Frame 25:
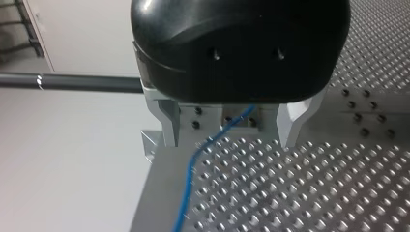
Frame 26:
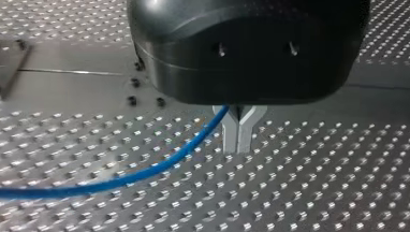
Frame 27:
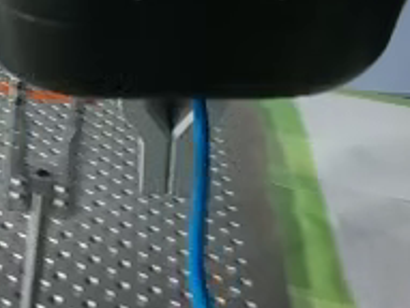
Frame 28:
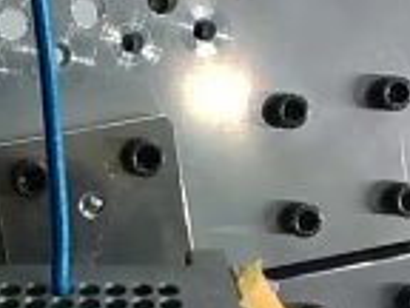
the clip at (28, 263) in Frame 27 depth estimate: 294 millimeters
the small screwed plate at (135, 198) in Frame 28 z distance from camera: 226 millimeters
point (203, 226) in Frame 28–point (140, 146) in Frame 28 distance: 32 millimeters
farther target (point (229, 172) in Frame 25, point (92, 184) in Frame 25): point (92, 184) in Frame 25
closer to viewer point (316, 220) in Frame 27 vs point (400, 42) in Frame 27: point (316, 220) in Frame 27
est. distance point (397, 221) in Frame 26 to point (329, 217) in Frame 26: 64 millimeters
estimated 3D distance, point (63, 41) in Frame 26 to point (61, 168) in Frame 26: 200 millimeters
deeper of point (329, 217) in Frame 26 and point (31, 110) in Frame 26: point (31, 110) in Frame 26
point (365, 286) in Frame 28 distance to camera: 253 millimeters
